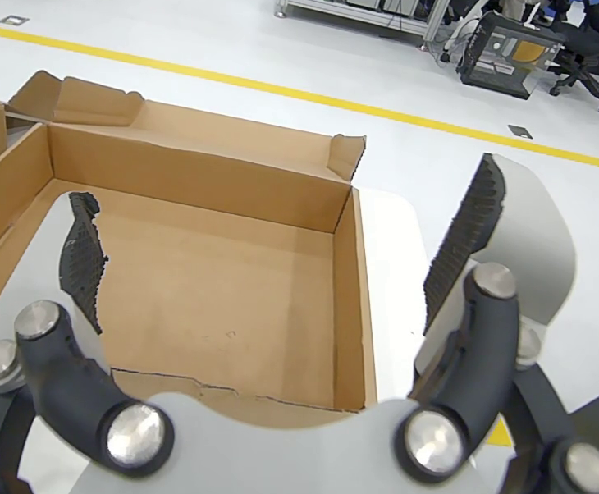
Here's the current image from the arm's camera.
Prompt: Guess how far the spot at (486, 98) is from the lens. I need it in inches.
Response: 89 inches

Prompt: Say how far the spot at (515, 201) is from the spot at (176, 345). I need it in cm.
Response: 29 centimetres

